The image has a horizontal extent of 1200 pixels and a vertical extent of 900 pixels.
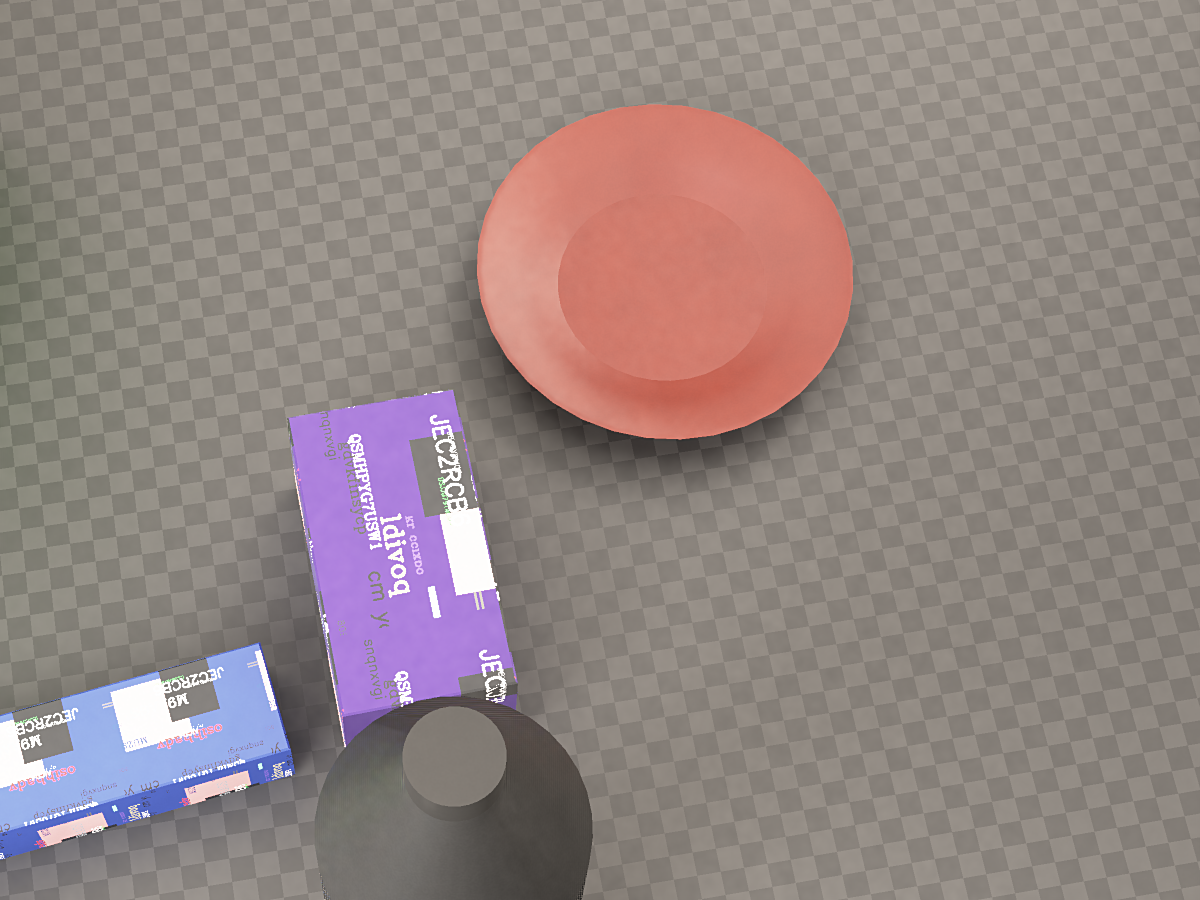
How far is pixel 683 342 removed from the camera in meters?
1.137

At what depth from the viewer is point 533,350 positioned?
1.118m

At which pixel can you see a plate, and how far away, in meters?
(665, 271), 1.151 meters

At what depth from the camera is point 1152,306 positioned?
116.2 centimetres

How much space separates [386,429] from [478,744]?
318mm

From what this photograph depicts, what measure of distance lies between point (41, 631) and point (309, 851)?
5.84 inches

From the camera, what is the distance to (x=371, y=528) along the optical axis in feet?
3.348

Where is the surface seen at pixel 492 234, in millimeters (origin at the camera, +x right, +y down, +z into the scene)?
(-48, -96, 1134)

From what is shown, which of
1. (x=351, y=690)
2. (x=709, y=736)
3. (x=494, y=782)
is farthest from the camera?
(x=709, y=736)

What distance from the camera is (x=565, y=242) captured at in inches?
45.40

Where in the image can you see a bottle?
[453,809]

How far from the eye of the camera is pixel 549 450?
1117mm

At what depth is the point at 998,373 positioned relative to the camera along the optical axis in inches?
45.03

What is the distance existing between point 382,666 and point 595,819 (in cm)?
12.0

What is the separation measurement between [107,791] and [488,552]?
0.580 ft

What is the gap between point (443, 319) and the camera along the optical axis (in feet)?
3.738

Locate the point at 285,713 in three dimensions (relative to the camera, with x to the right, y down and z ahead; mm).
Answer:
(-131, 109, 1062)

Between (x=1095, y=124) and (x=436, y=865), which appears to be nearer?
(x=436, y=865)
